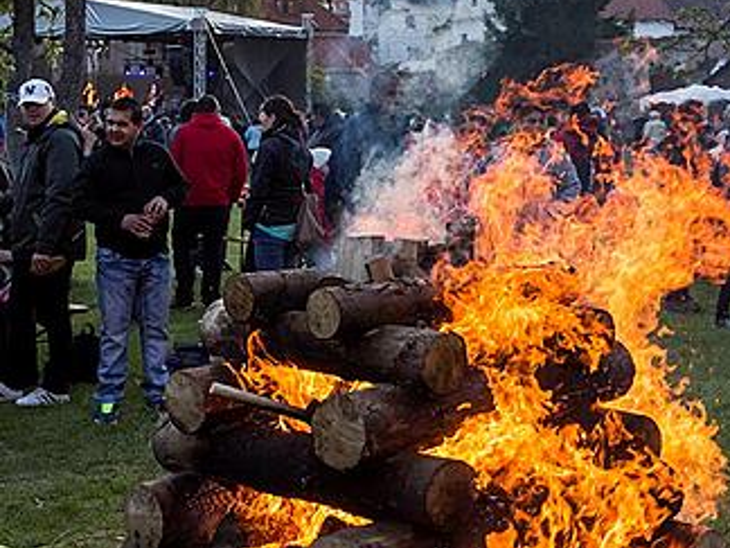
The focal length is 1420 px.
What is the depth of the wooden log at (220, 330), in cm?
508.2
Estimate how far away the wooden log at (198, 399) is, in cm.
492.2
